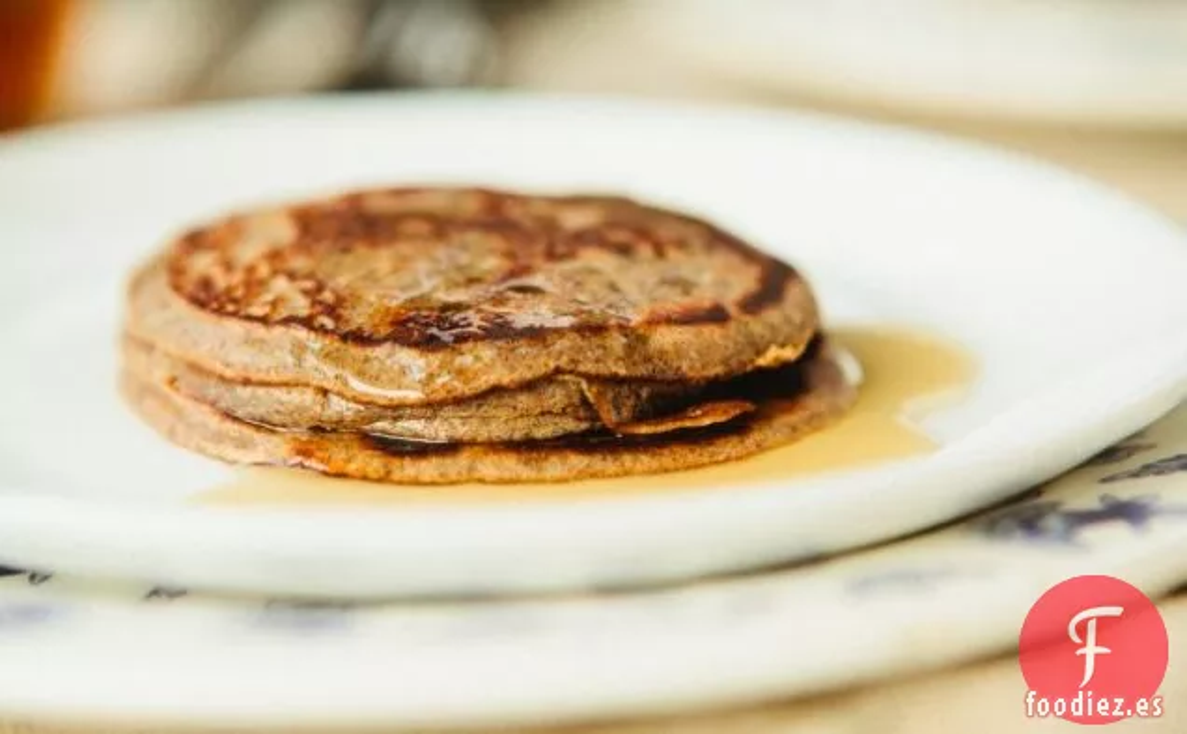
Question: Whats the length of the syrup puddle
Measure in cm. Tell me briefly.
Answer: close to 11.9 cm

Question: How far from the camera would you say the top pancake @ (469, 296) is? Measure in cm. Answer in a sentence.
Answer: The camera is 34.1 cm from the top pancake @ (469, 296).

